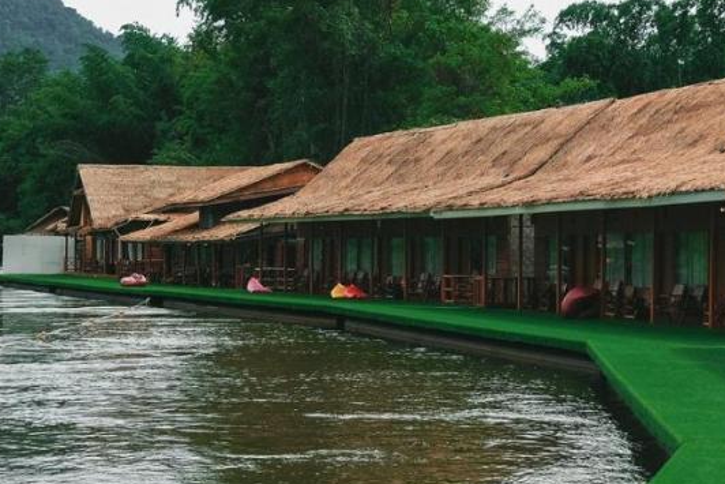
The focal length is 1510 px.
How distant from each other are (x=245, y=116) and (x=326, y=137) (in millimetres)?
6652

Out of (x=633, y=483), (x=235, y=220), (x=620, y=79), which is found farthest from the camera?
(x=620, y=79)

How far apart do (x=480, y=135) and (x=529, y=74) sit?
83.0ft

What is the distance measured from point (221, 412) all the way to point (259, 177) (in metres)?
32.9

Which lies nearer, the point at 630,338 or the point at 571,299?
the point at 630,338

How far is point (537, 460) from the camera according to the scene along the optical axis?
36.6ft

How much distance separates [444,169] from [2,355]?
16.2 m

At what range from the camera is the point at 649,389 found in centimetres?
1331

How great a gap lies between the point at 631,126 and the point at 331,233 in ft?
40.2

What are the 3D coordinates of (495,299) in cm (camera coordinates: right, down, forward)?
(263, 113, 3002)

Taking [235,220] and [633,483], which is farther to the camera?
[235,220]

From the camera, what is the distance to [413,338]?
24490 millimetres

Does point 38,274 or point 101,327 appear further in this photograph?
point 38,274

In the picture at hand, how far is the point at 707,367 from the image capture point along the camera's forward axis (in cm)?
1549

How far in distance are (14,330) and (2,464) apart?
17359mm

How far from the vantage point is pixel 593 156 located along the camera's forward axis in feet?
95.3

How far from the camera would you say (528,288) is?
29732 mm

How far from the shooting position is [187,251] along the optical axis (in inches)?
2010

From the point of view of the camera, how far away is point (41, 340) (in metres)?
25.4

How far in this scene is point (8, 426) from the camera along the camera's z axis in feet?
44.6

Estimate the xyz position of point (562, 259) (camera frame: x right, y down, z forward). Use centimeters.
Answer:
(376, 33, 2854)

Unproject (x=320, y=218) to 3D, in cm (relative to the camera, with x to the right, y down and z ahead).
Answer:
(-95, -53, 3442)

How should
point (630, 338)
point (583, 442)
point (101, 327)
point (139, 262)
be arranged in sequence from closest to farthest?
1. point (583, 442)
2. point (630, 338)
3. point (101, 327)
4. point (139, 262)
